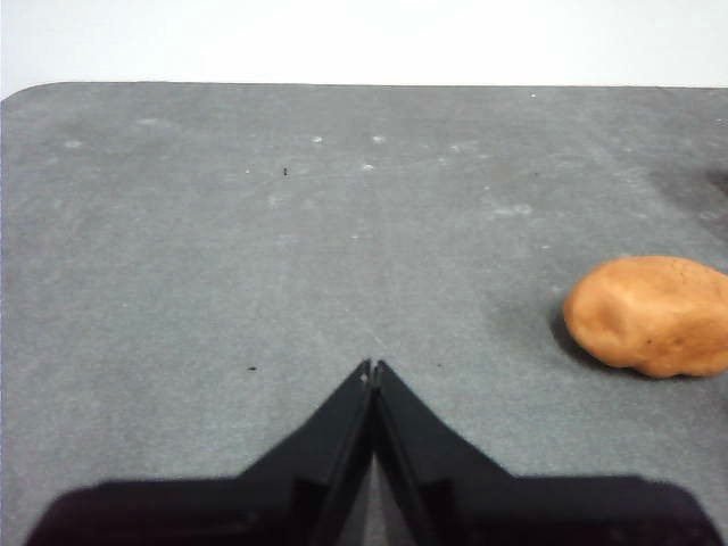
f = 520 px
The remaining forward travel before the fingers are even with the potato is 11 cm.
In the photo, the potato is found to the right of the gripper.
